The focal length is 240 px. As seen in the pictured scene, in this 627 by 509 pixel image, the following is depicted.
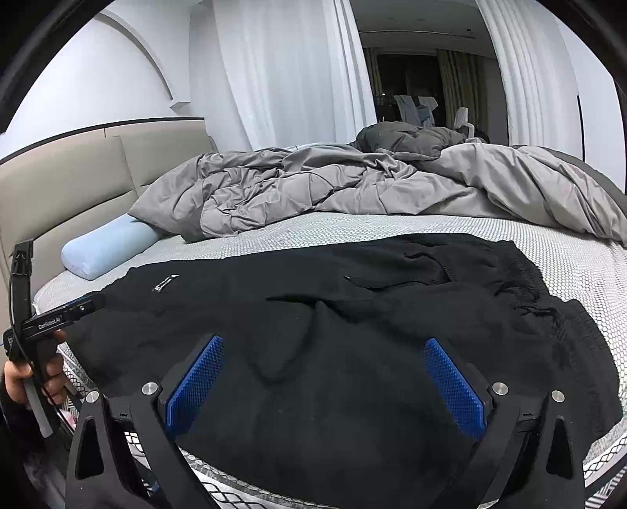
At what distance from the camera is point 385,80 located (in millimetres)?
3269

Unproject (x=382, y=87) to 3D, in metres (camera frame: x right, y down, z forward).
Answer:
(1.099, -3.223, 3.349)

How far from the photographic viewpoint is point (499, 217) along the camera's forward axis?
1.970 ft

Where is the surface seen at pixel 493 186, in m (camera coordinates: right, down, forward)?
(0.527, -0.246, 0.569)

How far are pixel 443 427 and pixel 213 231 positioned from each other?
0.93 m

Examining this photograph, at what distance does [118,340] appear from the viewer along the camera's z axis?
0.921 feet

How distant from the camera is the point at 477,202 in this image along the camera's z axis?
628 millimetres

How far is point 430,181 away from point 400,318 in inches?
26.24

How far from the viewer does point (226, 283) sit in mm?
446

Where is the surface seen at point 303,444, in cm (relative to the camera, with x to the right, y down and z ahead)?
(-1.2, 12.4, 13.7)

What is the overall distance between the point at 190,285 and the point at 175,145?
2083 millimetres

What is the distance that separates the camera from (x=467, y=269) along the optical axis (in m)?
0.31

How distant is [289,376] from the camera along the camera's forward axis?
0.20m

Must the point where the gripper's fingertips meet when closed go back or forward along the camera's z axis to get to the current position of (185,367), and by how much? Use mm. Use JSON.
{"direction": "back", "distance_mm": 50}

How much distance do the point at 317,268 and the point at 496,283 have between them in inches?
12.08

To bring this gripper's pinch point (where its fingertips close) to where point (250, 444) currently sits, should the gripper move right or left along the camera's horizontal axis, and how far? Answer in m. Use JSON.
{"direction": "left", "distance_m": 0.055}

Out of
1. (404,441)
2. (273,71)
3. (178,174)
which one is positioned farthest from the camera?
(273,71)

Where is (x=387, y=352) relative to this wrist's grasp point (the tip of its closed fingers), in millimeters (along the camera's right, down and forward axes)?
(56, 36, 65)

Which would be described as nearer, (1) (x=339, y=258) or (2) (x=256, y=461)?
(2) (x=256, y=461)

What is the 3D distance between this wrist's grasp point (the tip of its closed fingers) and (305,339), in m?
0.11

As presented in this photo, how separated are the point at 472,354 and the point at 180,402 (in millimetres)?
192

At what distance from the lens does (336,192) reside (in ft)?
2.94

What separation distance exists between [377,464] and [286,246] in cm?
57.3

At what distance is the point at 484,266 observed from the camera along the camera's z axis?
0.31 m

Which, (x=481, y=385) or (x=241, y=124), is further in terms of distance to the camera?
(x=241, y=124)

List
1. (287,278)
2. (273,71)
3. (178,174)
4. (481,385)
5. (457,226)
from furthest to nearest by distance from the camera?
1. (273,71)
2. (178,174)
3. (457,226)
4. (287,278)
5. (481,385)
